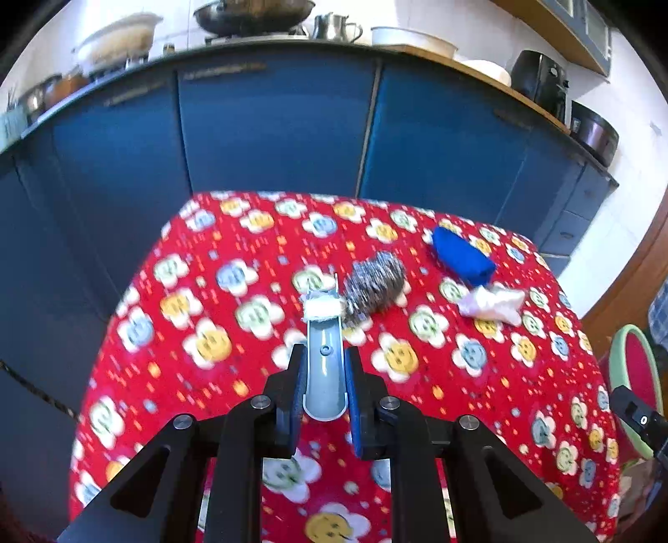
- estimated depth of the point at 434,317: 8.7 inches
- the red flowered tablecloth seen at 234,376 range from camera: 6.7 inches
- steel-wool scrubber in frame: YES
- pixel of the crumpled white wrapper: 493,305
